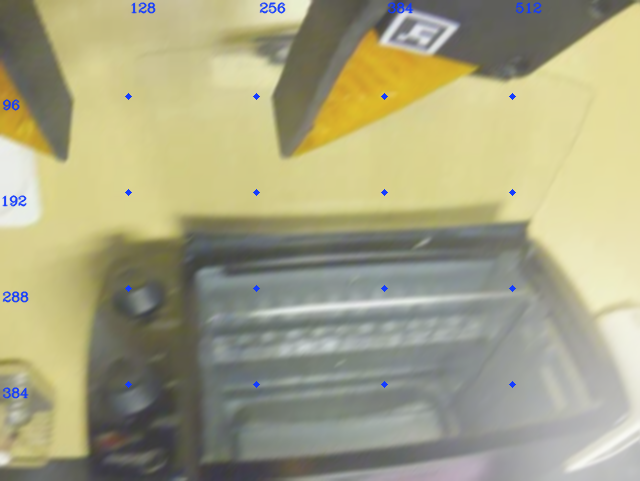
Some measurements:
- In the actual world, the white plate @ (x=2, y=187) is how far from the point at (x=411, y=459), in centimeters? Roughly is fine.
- 30 centimeters
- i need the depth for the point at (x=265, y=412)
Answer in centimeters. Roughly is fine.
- 42 centimeters
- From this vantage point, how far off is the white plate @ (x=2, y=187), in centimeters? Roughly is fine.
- 24 centimeters
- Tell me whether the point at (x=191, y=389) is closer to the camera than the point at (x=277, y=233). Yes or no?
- yes
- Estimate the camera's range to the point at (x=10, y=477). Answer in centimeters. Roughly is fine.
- 53 centimeters
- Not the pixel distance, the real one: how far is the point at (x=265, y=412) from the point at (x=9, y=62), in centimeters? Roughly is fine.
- 42 centimeters
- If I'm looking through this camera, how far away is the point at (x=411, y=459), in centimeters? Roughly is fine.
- 20 centimeters
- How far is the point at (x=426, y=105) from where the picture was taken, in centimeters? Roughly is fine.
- 28 centimeters
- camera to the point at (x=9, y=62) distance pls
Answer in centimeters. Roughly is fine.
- 8 centimeters
